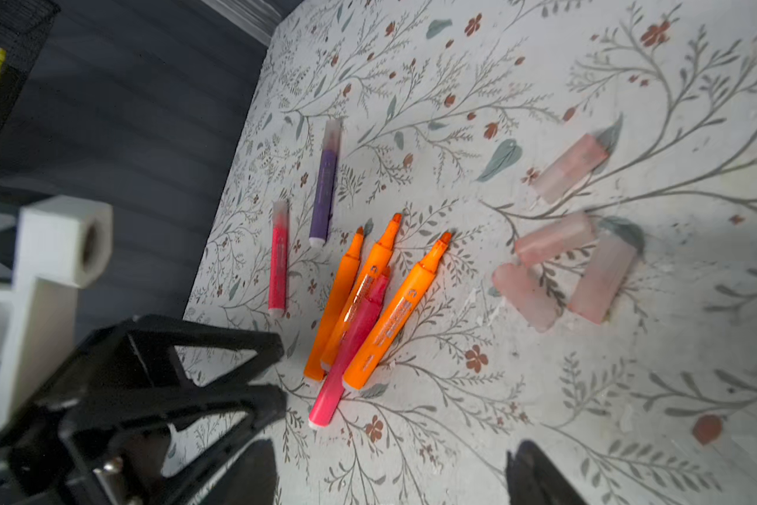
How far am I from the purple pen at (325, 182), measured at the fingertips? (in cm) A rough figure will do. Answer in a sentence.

Measured at the fingertips, my distance to the purple pen at (325, 182) is 32cm.

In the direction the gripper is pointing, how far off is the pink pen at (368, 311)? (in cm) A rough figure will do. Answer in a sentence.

In the pointing direction, the distance still to close between the jaws and the pink pen at (368, 311) is 17cm.

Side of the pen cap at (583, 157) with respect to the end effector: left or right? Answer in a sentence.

Aligning the TCP with the pen cap at (583, 157) requires a shift to the right.

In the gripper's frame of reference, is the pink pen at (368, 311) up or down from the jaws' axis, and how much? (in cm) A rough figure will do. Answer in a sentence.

For the arm to point straight at the pink pen at (368, 311), its up/down shift in the tool frame is 8cm down.

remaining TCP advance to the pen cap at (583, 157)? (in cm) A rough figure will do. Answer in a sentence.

The fingertips would draw even with the pen cap at (583, 157) after a forward move of 13cm.

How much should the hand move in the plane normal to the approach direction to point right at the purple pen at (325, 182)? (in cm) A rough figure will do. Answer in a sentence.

The in-plane displacement from the gripper axis to the purple pen at (325, 182) amounts to 7cm to the left and 4cm down.

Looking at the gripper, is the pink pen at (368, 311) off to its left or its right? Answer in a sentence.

In the photo, the pink pen at (368, 311) is found to the left of the gripper.

